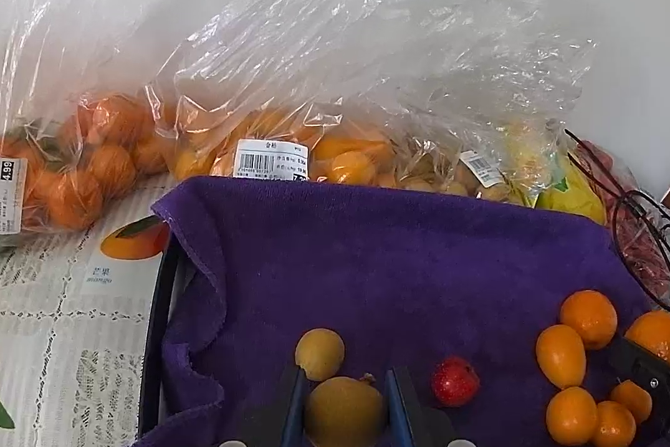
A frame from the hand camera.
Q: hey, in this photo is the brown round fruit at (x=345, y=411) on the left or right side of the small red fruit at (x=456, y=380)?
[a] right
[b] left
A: b
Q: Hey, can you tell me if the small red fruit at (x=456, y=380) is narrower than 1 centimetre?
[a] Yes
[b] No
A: b
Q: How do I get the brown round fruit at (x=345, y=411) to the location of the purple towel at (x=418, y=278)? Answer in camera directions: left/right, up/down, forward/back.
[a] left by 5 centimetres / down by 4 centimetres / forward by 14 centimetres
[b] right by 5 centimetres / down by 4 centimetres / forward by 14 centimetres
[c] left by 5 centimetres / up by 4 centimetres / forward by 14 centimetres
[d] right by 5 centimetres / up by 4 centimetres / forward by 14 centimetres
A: d
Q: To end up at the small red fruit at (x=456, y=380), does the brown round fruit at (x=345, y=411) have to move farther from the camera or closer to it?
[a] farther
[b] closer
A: a
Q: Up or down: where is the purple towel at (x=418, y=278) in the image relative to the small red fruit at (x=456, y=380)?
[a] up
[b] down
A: a
